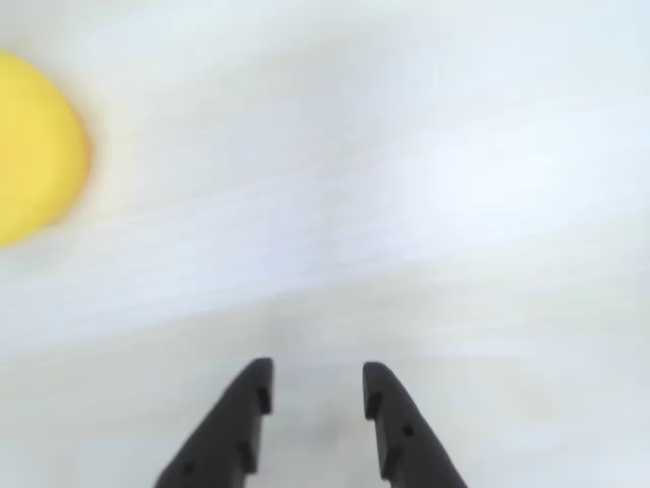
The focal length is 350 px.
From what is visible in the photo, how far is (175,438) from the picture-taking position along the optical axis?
15.2cm

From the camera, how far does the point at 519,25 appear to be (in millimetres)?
133
